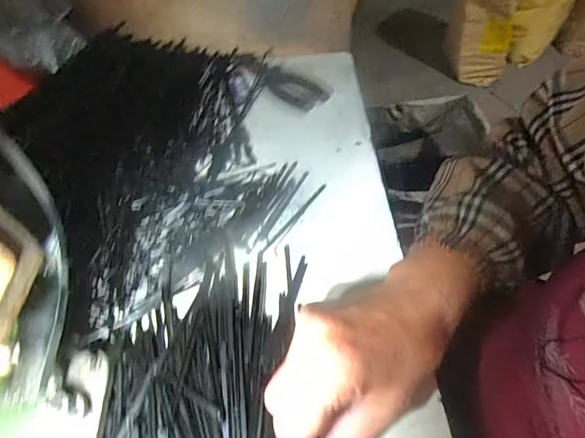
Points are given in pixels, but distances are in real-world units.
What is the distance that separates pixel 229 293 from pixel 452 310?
0.557 feet

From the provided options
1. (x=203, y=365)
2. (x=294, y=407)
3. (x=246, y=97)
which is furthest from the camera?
(x=246, y=97)

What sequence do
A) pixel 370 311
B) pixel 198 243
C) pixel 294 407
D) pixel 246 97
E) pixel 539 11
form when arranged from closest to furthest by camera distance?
pixel 294 407 < pixel 370 311 < pixel 198 243 < pixel 246 97 < pixel 539 11

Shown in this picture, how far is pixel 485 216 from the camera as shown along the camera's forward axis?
0.245m

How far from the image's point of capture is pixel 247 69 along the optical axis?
53.1 cm

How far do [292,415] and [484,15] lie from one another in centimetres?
199.0

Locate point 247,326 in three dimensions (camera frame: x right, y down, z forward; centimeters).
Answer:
(-3.4, 8.3, 27.9)

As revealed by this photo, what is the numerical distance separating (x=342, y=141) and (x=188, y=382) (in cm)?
29.6

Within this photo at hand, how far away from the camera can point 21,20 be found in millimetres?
452

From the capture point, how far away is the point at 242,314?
0.288 m

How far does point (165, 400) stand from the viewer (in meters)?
0.237

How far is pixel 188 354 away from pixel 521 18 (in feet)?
7.063

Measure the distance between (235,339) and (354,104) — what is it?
0.324m

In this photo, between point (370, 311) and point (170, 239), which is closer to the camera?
point (370, 311)

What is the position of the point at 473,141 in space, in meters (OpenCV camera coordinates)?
(0.407, -0.174, 0.820)

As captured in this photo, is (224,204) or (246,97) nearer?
(224,204)

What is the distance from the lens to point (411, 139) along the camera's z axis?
810 mm

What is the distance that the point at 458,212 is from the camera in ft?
0.835

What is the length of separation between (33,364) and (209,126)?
0.319m

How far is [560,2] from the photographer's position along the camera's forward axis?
175.2cm

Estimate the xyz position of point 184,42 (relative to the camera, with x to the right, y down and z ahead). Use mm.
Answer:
(-158, -258, 534)

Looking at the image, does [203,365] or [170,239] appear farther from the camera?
[170,239]

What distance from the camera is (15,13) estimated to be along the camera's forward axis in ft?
1.466
